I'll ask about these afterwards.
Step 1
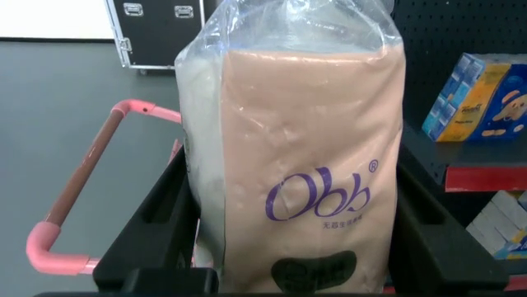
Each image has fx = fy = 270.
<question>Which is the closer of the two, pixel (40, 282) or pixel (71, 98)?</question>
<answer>pixel (40, 282)</answer>
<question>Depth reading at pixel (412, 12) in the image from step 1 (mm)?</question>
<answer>578</answer>
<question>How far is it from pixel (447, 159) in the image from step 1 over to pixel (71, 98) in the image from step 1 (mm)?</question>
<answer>2570</answer>
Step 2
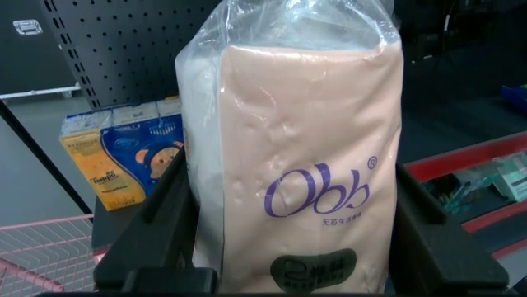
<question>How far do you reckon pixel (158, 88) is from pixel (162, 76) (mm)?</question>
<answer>28</answer>
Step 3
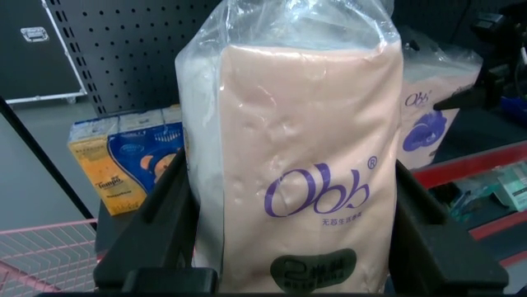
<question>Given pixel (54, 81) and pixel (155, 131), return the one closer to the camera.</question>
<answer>pixel (155, 131)</answer>
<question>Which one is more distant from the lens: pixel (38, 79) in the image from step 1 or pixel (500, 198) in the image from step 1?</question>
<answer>pixel (38, 79) in the image from step 1</answer>
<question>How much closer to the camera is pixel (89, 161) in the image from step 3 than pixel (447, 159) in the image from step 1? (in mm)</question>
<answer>127</answer>
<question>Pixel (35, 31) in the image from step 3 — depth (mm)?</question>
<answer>1855</answer>
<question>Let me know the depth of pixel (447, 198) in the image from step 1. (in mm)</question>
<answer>916</answer>
